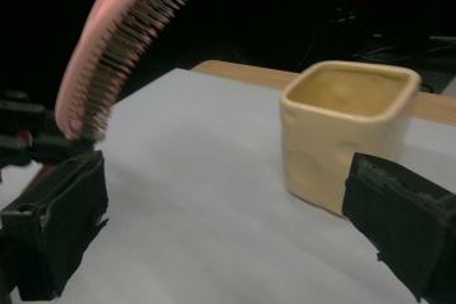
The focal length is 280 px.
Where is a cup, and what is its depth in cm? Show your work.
Pixel: (348, 101)
Endpoints: (318, 205), (358, 62)
Apparent span = sqrt((358 - 318)^2 + (205 - 62)^2) = 148 px
Physical span: about 13.0 cm
Distance from the camera = focal length * physical span / apparent span = 280 * 13.0 / 148 = 24.6 cm
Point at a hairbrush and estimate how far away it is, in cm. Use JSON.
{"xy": [125, 21], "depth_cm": 15.4}
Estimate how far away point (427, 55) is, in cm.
154.8
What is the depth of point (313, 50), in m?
1.451
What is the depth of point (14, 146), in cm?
17.9
